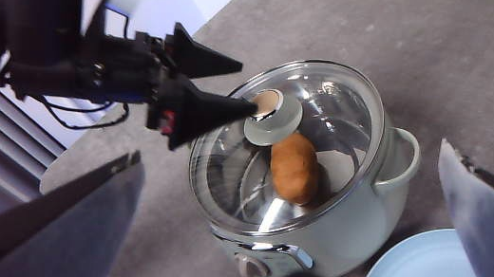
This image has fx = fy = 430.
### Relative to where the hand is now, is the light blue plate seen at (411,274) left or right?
Confirmed: right.

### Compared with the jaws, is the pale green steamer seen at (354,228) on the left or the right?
Looks like right.

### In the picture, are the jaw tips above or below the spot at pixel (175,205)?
In the picture, the jaw tips are above the spot at pixel (175,205).

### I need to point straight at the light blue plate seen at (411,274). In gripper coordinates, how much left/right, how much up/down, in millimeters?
Move 125 mm right and 288 mm down.

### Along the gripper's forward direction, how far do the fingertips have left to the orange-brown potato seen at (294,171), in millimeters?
Close to 304 mm.

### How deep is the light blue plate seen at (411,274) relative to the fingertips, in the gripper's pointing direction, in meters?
Around 0.237 m forward.

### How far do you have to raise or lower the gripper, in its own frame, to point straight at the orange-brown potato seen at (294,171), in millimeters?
Move 204 mm down.

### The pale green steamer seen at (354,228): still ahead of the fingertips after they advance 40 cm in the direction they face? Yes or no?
No.

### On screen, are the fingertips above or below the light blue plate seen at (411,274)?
In the 2D image, the fingertips are above the light blue plate seen at (411,274).

